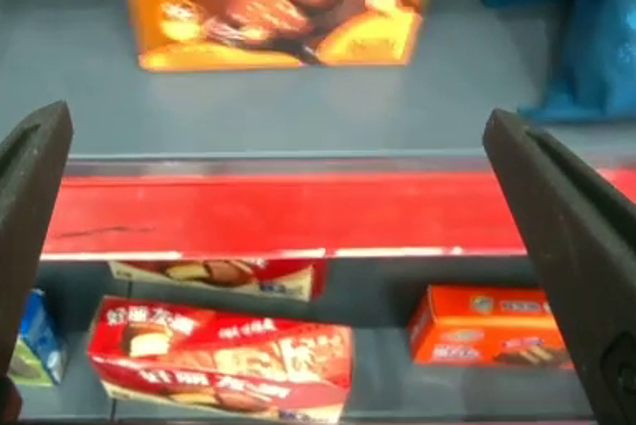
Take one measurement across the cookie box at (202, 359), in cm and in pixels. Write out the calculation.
Actual span ~ 23.5 cm
Endpoints: (90, 345), (350, 378)
Apparent span = sqrt((350 - 90)**2 + (378 - 345)**2) = 262 px
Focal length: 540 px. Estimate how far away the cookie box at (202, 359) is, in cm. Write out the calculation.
Distance = focal length * actual span / apparent span = 540 * 23.5 / 262 = 48.4 cm
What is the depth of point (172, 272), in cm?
60.4
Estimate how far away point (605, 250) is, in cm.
8.0
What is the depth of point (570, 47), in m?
0.243
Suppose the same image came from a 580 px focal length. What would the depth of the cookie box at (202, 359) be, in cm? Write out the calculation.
Distance = focal length * actual span / apparent span = 580 * 23.5 / 262 = 52.0 cm
